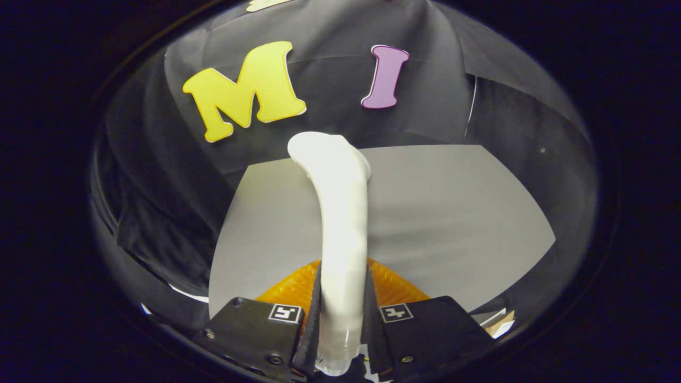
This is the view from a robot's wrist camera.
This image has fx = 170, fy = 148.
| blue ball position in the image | no blue ball in view |
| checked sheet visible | no |
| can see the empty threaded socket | no |
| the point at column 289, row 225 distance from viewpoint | 17.6 centimetres |
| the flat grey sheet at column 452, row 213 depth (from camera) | 16.2 centimetres |
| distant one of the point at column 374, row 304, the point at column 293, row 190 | the point at column 293, row 190 |
